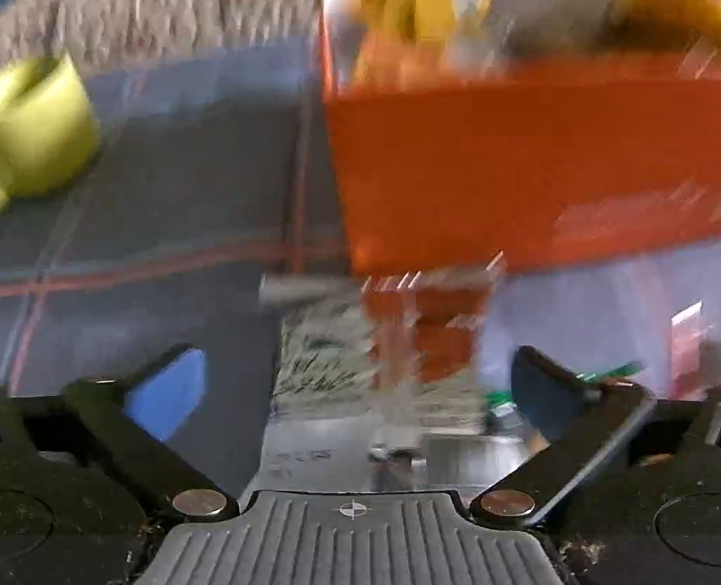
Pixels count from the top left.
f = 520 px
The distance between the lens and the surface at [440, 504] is 0.065 metres.
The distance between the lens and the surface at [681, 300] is 0.209 metres.
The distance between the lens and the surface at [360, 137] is 0.164 metres.
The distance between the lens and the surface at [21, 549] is 0.048 metres.
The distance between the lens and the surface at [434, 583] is 0.052 metres.
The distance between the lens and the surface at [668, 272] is 0.219 metres.
